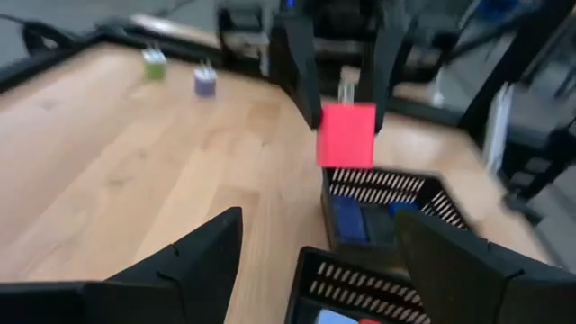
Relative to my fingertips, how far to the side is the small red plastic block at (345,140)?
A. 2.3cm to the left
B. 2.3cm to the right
B. 2.3cm to the right
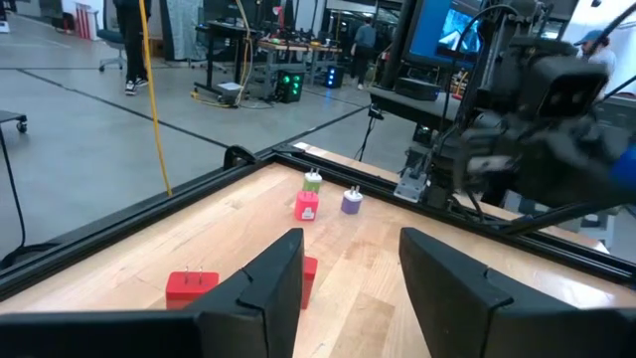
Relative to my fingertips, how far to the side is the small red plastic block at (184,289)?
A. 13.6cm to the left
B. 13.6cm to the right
A. 13.6cm to the left
